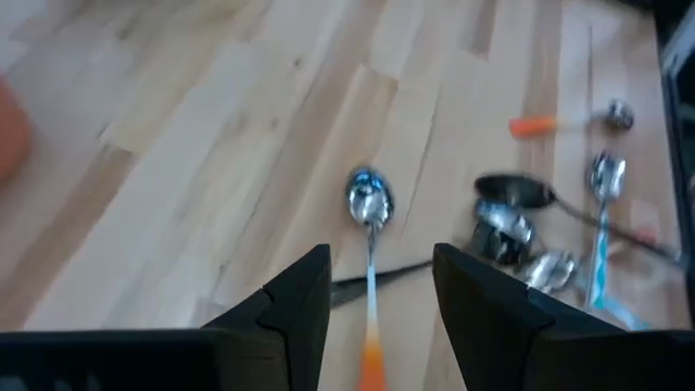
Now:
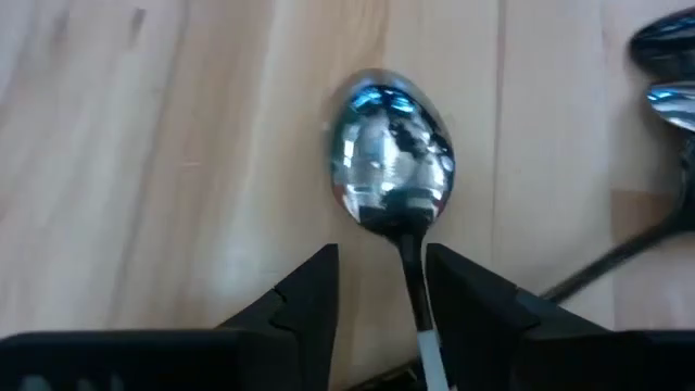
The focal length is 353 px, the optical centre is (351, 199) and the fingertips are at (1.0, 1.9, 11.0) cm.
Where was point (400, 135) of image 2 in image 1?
[372, 195]
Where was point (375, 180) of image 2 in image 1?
[361, 208]
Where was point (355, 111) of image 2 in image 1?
[357, 181]
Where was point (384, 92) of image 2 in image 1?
[370, 176]
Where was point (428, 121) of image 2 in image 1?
[386, 192]
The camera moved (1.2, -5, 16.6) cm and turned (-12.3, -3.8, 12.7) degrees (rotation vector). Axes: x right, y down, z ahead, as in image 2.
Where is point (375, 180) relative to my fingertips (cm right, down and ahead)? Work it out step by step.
Match in image 1: (361, 208)
Lens distortion: small
Corrected for the turn = (361, 208) rotated by (12.3, 3.8, -12.7) degrees = (378, 127)
Disparity in y = 127 - 180 = -53 px
Pixels from centre = 127 - 199 = -72 px
Depth = (focal length * move down - pixels from centre * move ahead) / disparity = (353 * (-5) - (-72) * 16.6) / (-53) = (-1765 - (-1195.2)) / (-53) = -569.8 / (-53) = 10.8 cm
Right of the camera = (x - centre x) * depth / focal length = (375 - 351) * 10.8 / 353 = 0.7 cm
Down from the camera = (y - centre y) * depth / focal length = (180 - 199) * 10.8 / 353 = -0.6 cm
From the fingertips = (right, down, depth) - fingertips = (0.7, -0.6, 10.8) - (1.0, 1.9, 11.0) = (-0.3, -2.5, -0.2) cm
Is that point where the fingertips would close? no
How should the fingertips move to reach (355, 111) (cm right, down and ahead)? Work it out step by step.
Match in image 1: (357, 181)
Lens distortion: small
Corrected for the turn = (357, 181) rotated by (12.3, 3.8, -12.7) degrees = (368, 100)
Disparity in x = 368 - 355 = 13 px
Pixels from centre = 368 - 351 = 17 px
Depth = (focal length * move right - pixels from centre * move ahead) / disparity = (353 * 1.2 - 17 * 16.6) / 13 = (423.6 - 282.2) / 13 = 141.4 / 13 = 10.9 cm
Right of the camera = (x - centre x) * depth / focal length = (355 - 351) * 10.9 / 353 = 0.1 cm
Down from the camera = (y - centre y) * depth / focal length = (111 - 199) * 10.9 / 353 = -2.7 cm
From the fingertips = (right, down, depth) - fingertips = (0.1, -2.7, 10.9) - (1.0, 1.9, 11.0) = (-0.9, -4.6, -0.1) cm
Is that point where the fingertips would close? no
